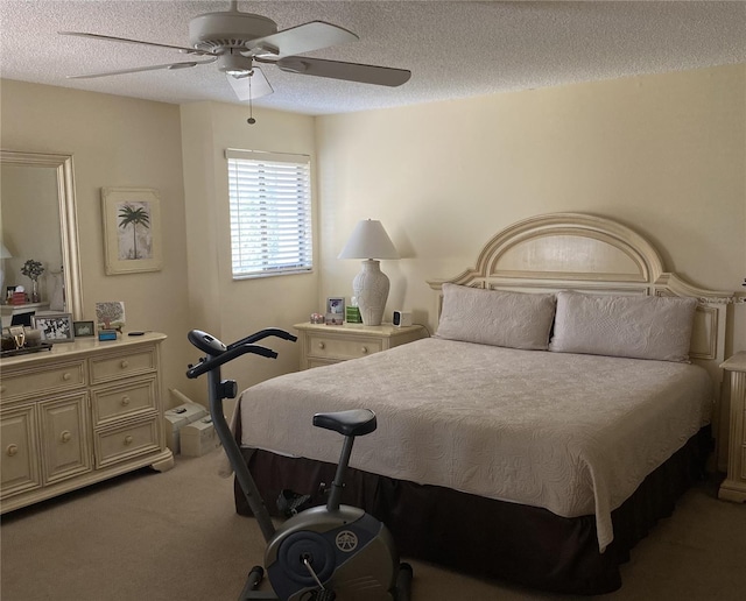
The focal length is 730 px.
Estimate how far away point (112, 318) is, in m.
4.480
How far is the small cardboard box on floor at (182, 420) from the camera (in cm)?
482.8
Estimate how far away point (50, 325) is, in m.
4.188
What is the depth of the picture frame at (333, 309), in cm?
554.3
